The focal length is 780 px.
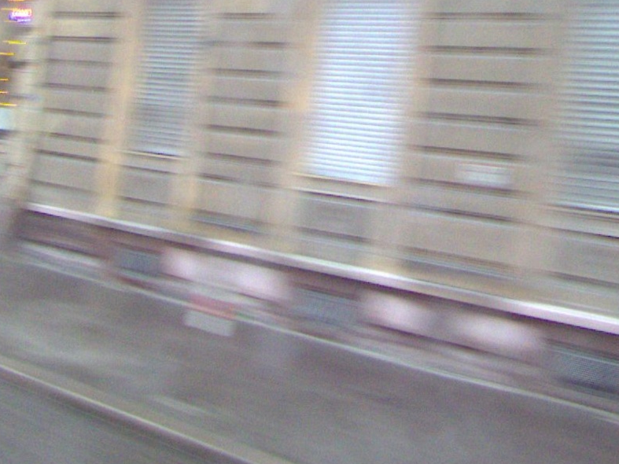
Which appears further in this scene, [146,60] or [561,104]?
[146,60]

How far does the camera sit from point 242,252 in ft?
26.3

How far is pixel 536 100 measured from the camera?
6397 mm

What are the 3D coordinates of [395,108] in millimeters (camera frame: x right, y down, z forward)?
(830, -1140, 7371)

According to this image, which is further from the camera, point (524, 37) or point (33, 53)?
point (33, 53)

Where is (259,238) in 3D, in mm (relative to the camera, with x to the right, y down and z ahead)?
(-502, 58, 7987)

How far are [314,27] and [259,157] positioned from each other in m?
1.39

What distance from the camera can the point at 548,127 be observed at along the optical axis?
6330mm

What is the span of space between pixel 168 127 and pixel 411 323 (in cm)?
383

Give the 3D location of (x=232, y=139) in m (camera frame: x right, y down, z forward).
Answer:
(-0.80, -0.94, 8.22)

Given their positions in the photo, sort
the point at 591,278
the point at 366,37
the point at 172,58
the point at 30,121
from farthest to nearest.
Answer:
the point at 30,121 → the point at 172,58 → the point at 366,37 → the point at 591,278

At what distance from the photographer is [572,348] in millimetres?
6200

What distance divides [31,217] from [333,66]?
4614 millimetres

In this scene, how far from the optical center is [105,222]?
30.2 feet

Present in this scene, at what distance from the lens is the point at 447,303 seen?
6.81 metres

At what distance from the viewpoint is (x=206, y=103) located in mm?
8505

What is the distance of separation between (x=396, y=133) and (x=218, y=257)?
2.41 m

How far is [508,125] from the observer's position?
653cm

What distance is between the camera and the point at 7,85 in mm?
11295

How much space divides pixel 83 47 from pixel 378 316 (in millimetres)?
5065

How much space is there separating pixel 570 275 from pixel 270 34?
384 cm

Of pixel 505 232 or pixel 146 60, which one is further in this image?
pixel 146 60

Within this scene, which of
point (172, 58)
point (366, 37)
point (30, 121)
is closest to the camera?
point (366, 37)
